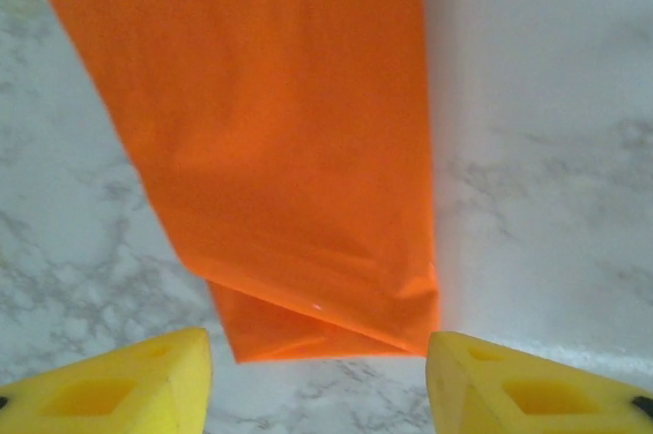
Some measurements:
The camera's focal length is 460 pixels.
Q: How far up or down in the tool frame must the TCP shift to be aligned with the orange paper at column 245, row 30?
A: 1.7 inches up
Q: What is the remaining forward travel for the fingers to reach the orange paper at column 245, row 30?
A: 7.3 inches
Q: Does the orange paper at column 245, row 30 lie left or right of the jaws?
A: Left
